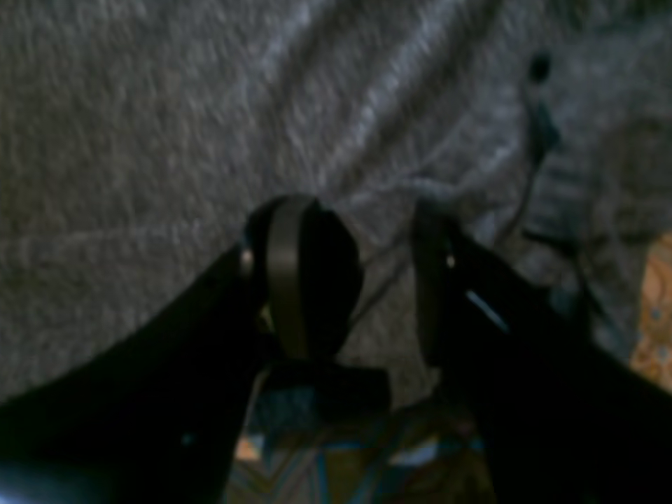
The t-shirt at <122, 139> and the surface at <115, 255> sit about 3.7cm from each other.
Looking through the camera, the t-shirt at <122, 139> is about 12.6cm away.
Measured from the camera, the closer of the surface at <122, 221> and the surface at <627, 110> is the surface at <627, 110>.
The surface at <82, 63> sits 12.8cm from the camera.
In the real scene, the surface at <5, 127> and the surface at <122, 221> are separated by 5.0cm, point to point.
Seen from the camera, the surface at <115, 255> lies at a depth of 12.5cm.
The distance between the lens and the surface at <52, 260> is 12.6cm.
